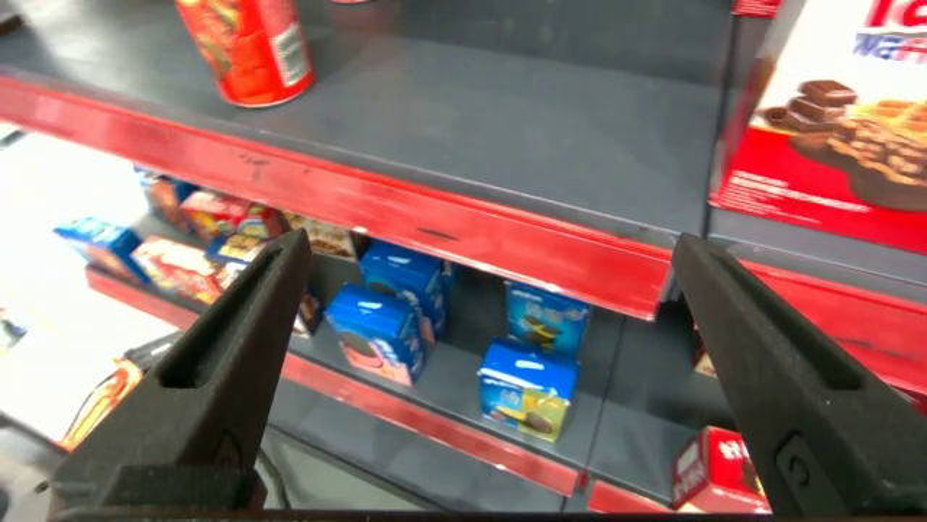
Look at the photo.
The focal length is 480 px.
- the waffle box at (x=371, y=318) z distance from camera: 56 cm.
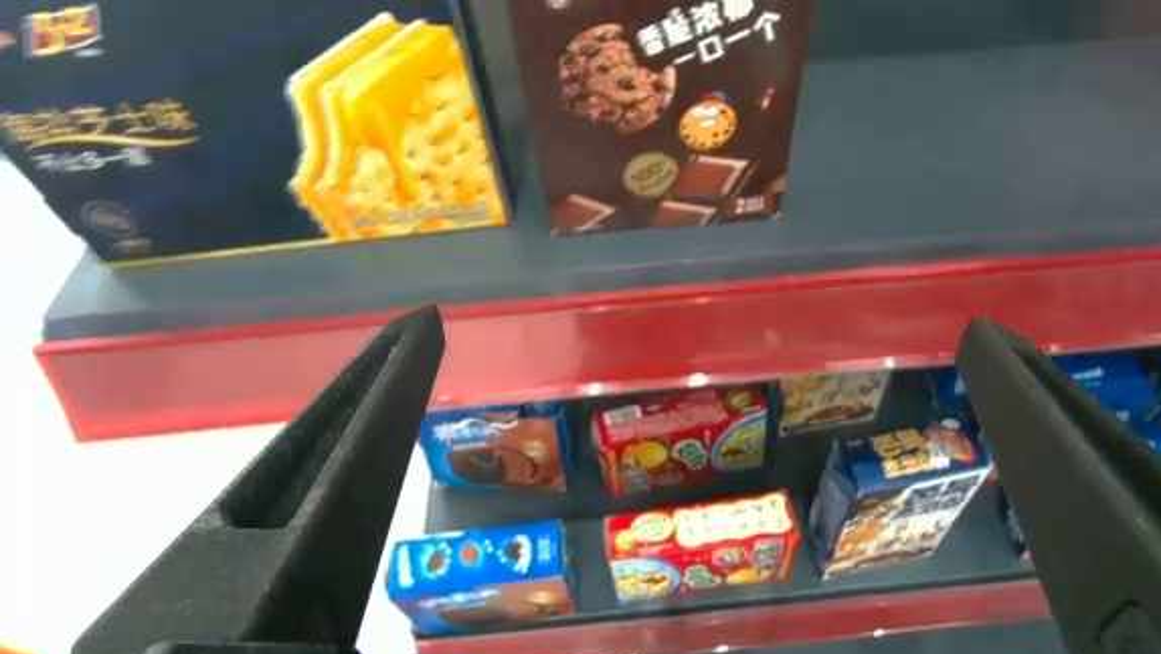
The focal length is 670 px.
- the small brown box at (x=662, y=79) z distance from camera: 22 cm.
